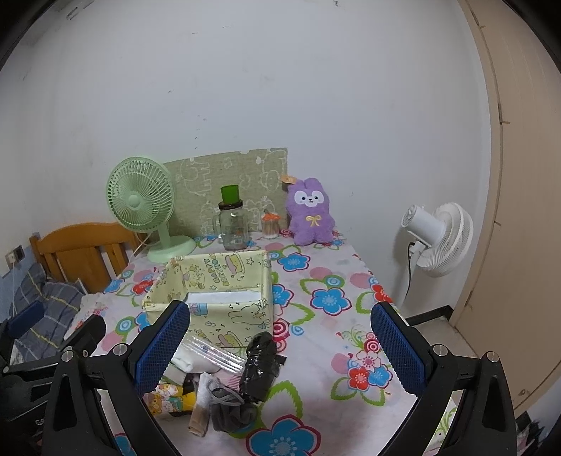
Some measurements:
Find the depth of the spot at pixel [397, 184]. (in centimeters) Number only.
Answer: 75.5
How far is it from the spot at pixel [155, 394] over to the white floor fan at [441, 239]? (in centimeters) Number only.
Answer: 85.7
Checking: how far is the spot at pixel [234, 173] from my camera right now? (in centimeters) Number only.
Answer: 70.2
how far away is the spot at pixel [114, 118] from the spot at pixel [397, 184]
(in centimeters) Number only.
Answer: 112.1
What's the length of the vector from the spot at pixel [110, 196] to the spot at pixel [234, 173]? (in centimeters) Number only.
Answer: 40.3
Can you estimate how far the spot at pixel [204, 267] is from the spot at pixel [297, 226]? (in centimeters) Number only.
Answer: 31.6
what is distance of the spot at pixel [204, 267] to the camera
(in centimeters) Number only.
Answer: 40.9
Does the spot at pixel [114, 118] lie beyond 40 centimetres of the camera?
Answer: Yes.
